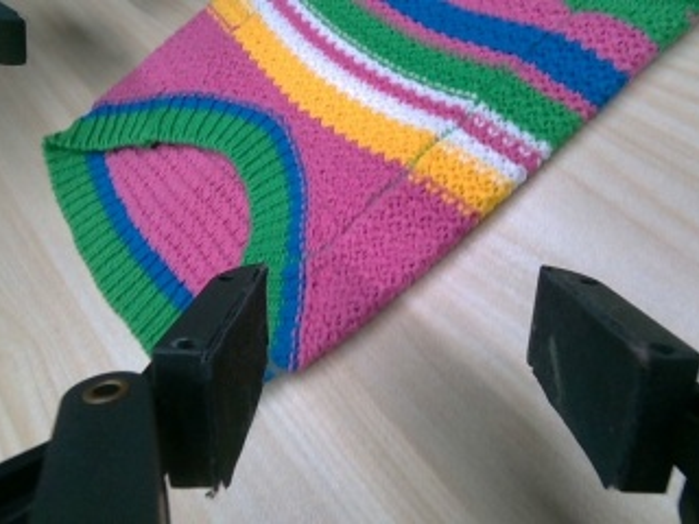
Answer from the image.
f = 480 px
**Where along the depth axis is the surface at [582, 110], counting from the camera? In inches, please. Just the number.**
5.8

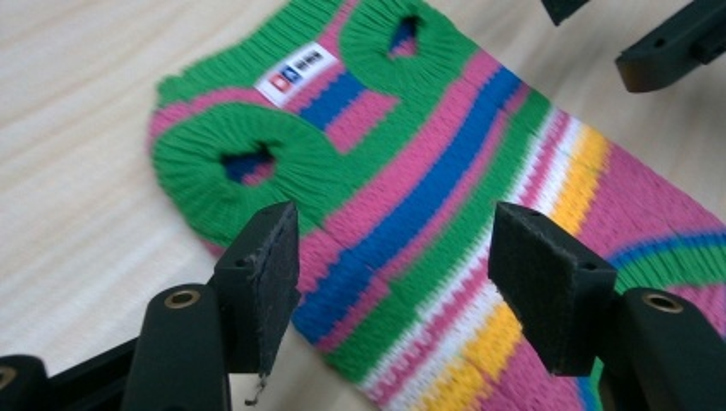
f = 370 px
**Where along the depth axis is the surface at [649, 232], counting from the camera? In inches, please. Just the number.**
6.6

